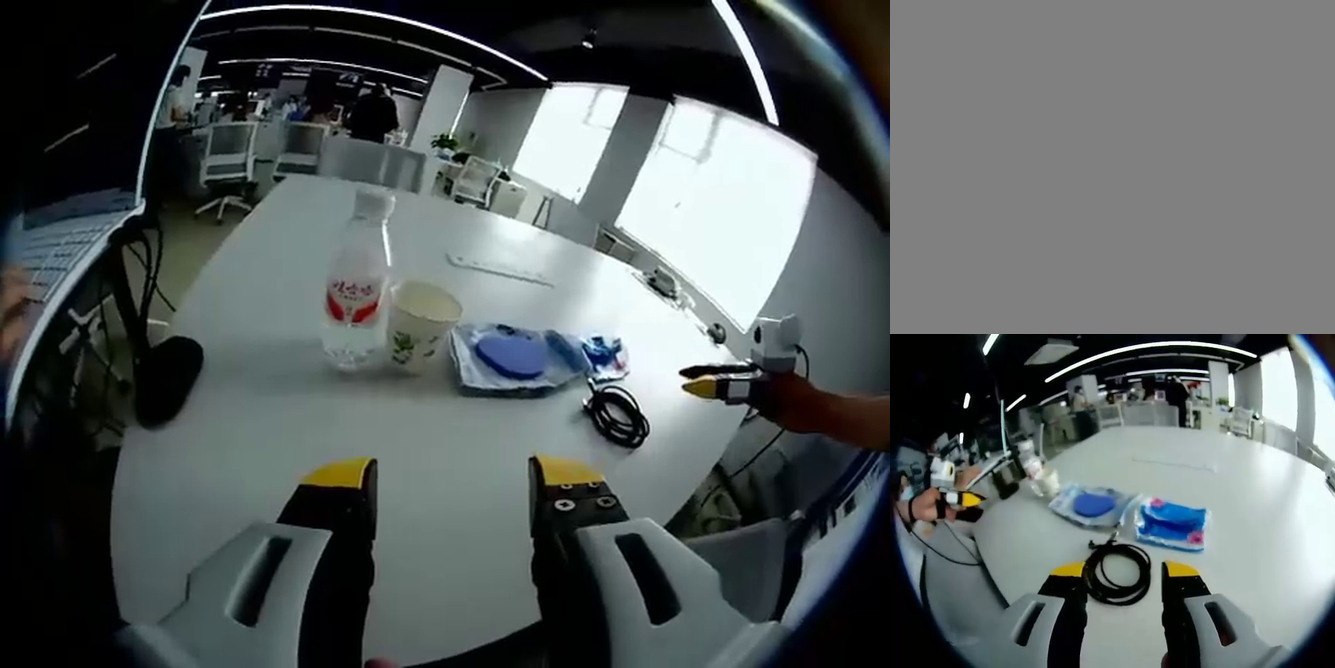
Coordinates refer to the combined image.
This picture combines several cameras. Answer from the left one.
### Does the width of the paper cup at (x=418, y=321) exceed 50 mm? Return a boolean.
true

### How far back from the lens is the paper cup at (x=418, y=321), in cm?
26.5 cm

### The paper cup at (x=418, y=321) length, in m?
0.092 m

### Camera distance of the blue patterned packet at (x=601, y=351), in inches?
18.4 in

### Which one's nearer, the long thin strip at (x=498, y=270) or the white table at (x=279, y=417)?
the white table

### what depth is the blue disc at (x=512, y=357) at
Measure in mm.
378 mm

